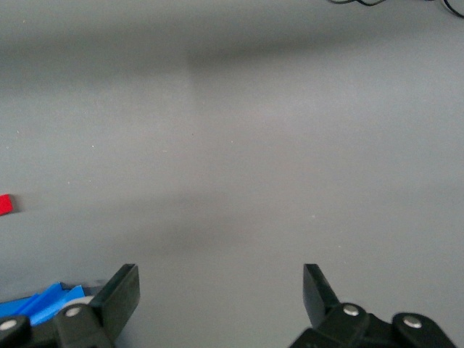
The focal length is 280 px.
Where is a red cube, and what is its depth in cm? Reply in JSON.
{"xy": [5, 205], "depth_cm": 56.1}
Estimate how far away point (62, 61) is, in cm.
51.4
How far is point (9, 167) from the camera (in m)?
0.556
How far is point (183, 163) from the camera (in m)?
0.548
